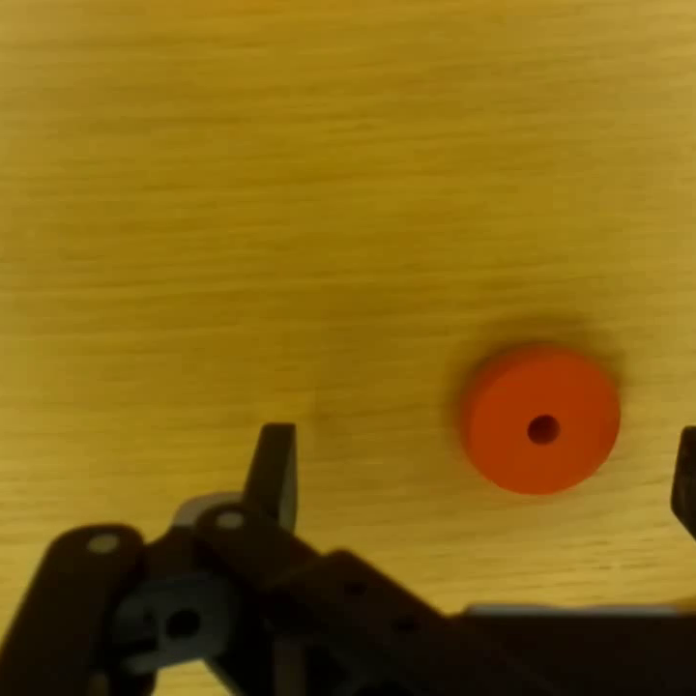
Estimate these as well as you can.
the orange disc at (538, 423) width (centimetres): 4
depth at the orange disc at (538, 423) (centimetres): 17
